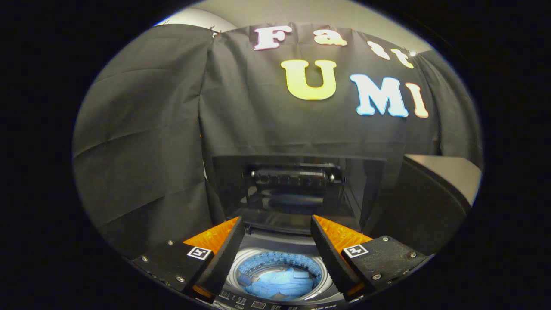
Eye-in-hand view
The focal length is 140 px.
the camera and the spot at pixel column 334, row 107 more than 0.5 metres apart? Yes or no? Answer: Yes.
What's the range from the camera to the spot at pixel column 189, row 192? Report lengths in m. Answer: 0.59 metres.
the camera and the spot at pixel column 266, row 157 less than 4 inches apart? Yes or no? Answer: No.
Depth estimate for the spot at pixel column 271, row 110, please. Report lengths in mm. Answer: 711 millimetres.
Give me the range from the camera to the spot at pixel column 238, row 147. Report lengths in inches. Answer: 29 inches.
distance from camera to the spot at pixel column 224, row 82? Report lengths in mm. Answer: 624 millimetres.
